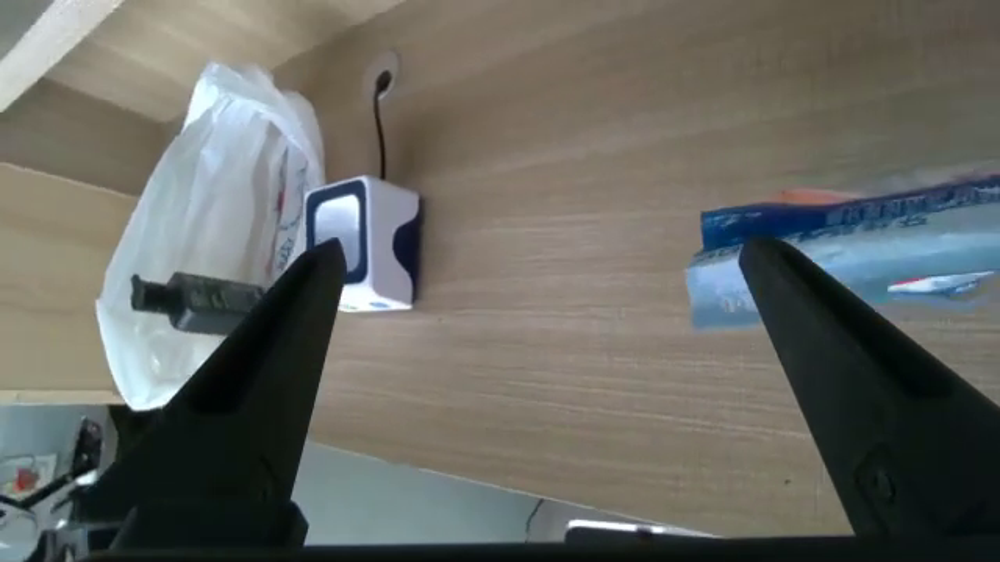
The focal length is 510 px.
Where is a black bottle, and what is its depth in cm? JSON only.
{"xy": [197, 297], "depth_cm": 53.6}
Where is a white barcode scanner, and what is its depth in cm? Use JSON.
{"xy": [367, 242], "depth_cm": 43.3}
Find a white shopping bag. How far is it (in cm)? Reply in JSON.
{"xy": [211, 108], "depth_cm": 55.5}
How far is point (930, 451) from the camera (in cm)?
6.6
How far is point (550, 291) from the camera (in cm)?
39.6
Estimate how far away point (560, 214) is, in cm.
40.4
